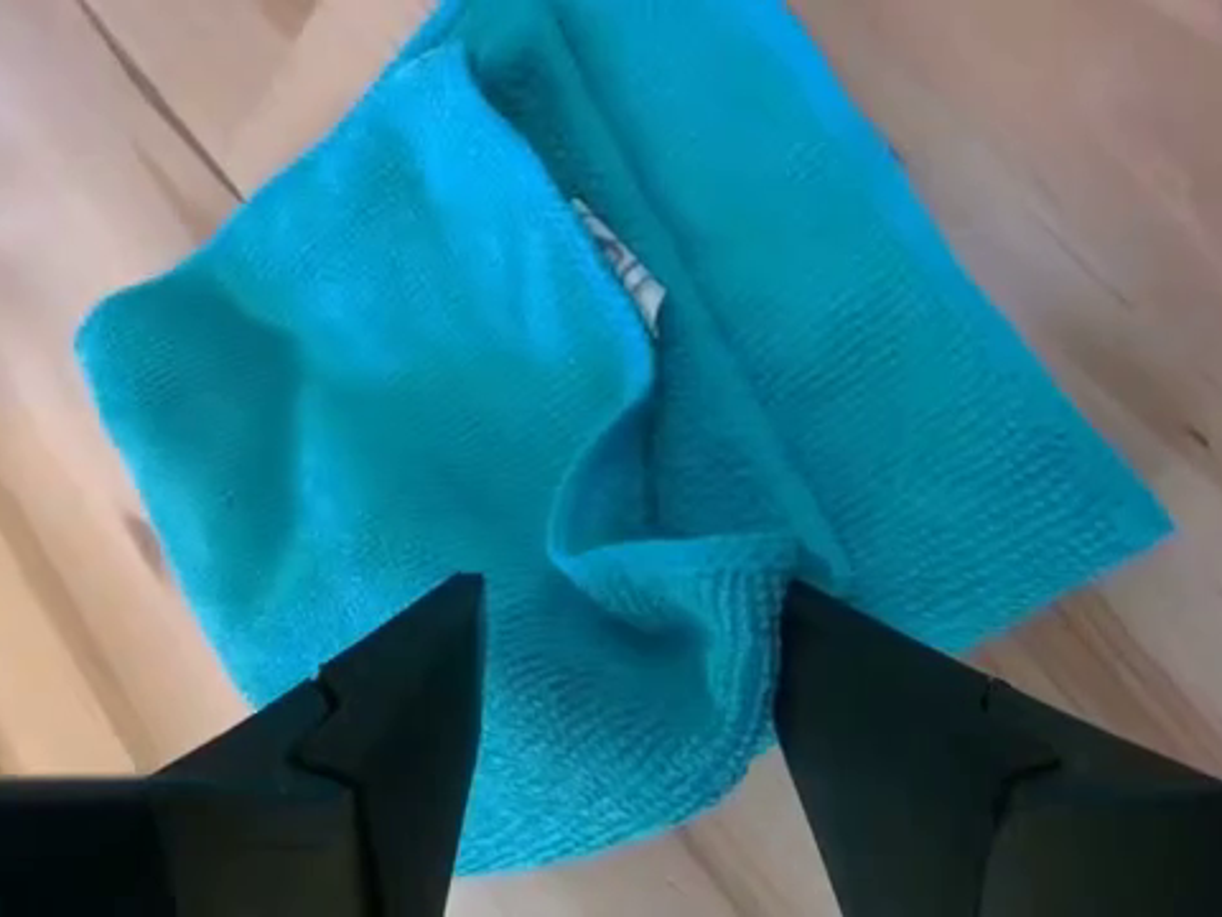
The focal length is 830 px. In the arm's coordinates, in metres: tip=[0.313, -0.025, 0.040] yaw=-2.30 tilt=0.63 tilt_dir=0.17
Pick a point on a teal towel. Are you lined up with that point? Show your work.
Teal towel: pixel (747, 436)
Where the gripper would land if it went straight down: (632, 607)
Error right in the image ≈ 0.008 m
Error up in the image ≈ 0.024 m
Image right, in the arm's axes = (cos(yaw), sin(yaw)) = (cos(-2.30), sin(-2.30)) = (-0.666, -0.746)
Image up, in the arm's axes = (-sin(yaw), cos(yaw)) = (0.746, -0.666)
Move = error right · image right + error up · image up = 0.008 · (-0.666, -0.746) + 0.024 · (0.746, -0.666) = (0.013, -0.022) m
New position = tip + move = (0.313, -0.025) + (0.013, -0.022) = (0.326, -0.047) m
Distance to move = √(0.013² + (-0.022)²) = 0.026 m
Lined up (within 0.02 m)? 0.026 ≥ 0.02, so no
